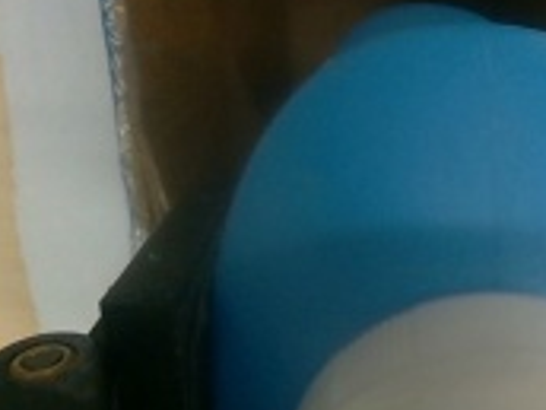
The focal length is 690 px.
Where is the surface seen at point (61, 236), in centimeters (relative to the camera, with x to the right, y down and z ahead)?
(-10.1, 1.5, 35.2)

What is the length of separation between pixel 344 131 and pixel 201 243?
24mm

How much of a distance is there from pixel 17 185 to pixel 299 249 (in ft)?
0.992

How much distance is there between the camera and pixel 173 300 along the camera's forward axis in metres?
0.077

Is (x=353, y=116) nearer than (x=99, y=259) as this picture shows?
Yes

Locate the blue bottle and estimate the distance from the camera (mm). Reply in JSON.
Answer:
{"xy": [461, 262], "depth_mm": 69}

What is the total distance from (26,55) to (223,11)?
0.528 feet

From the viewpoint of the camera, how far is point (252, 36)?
23.4 centimetres

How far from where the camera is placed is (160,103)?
157 mm

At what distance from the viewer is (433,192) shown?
7.2 cm

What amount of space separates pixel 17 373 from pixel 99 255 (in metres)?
0.284

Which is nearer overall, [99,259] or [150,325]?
[150,325]

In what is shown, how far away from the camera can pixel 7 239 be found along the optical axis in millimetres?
370

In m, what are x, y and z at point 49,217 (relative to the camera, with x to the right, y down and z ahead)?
(-0.107, 0.006, 0.351)

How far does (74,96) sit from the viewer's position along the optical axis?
12.99 inches

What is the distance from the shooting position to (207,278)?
3.33 inches

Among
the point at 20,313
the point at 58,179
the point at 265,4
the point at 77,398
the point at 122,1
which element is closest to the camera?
the point at 77,398

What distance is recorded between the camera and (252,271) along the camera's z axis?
80mm
